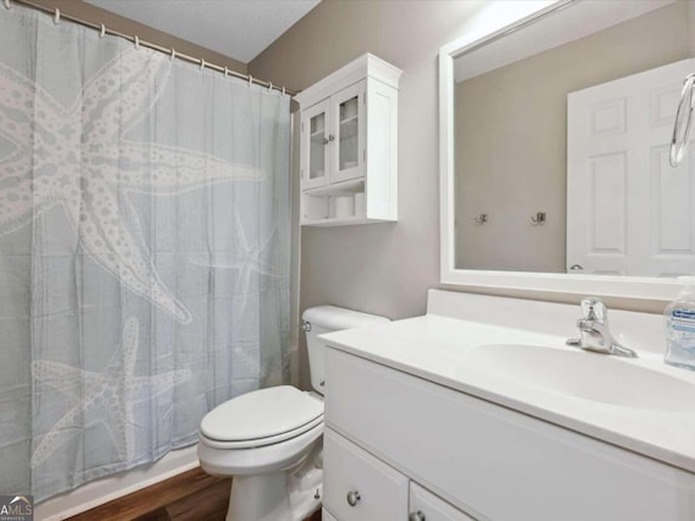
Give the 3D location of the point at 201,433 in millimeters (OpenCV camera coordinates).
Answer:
(-501, 595, 1152)

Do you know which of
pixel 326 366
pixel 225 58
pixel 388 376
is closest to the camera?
pixel 388 376

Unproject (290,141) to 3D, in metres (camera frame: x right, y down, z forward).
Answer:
(-0.33, -0.69, 1.93)

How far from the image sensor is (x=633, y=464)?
1.39 ft

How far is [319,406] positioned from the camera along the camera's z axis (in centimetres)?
129

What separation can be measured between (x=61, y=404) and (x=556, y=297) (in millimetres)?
1797

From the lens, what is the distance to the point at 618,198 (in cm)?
87

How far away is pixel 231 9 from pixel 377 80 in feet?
3.63

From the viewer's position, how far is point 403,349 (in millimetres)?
800

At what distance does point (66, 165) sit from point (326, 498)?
1.49 meters

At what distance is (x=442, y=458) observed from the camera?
639 mm

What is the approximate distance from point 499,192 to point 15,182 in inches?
67.0

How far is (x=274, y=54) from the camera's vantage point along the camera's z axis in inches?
84.0

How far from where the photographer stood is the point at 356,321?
1374 mm

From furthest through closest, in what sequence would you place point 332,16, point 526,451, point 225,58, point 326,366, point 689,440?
point 225,58 > point 332,16 > point 326,366 > point 526,451 > point 689,440

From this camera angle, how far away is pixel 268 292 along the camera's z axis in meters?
1.84

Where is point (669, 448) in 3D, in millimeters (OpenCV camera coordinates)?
(389, 226, 401)

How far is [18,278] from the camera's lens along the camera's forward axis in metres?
1.21

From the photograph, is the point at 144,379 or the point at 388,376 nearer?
the point at 388,376

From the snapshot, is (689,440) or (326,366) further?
(326,366)

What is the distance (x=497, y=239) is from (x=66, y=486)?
6.13 ft

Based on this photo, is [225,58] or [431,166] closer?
[431,166]

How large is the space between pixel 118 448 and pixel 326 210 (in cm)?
138
